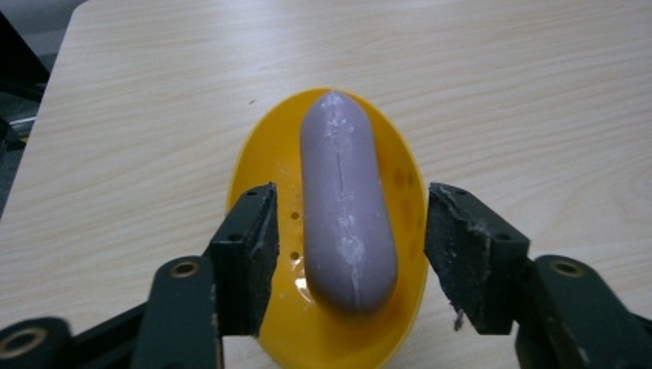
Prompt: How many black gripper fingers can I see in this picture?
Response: Two fingers

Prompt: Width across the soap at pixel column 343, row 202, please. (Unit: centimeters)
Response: 3.0 cm

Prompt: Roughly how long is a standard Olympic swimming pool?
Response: 50 metres

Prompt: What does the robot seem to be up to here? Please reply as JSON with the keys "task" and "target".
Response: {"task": "reaching to grasp an object or the dish it rests on", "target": "a long, rounded purple-grey object on a yellow-orange oval dish"}

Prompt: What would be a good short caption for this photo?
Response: Gripper poised over a purple-grey object on a yellow dish

